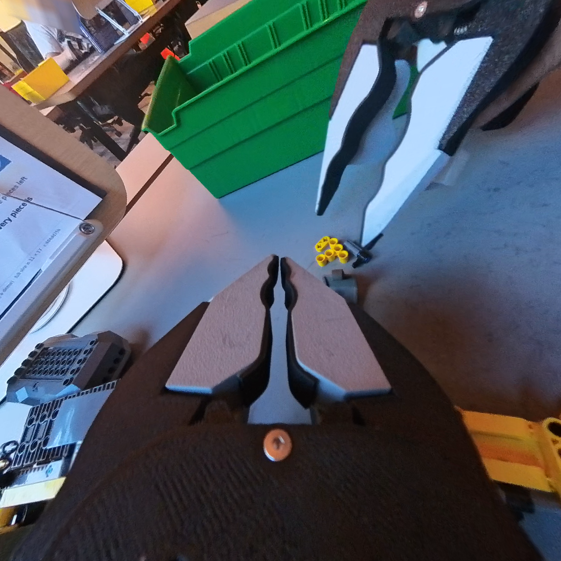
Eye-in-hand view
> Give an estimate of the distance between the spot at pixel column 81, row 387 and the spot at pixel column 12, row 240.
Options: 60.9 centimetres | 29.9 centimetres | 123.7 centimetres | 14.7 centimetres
14.7 centimetres
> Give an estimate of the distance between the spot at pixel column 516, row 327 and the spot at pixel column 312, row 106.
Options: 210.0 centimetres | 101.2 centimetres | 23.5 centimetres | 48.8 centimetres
23.5 centimetres
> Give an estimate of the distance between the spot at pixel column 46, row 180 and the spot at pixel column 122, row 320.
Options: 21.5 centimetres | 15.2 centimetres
15.2 centimetres
